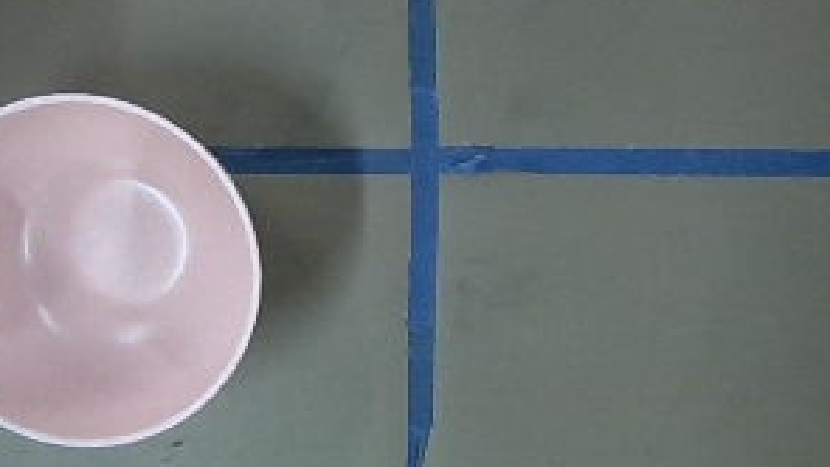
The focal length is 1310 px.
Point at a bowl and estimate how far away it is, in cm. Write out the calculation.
Location: (80, 248)
Edge pixels: (24, 435), (134, 107)
Size in the image = √((134 − 24)² + (435 − 107)²) = 346 px
Real size ≈ 12.1 cm
Depth = focal length × real size ÷ size in the image = 1310 × 12.1 ÷ 346 = 45.8 cm
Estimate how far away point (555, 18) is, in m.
0.472
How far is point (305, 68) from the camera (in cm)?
47.7
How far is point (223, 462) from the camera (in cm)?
50.2
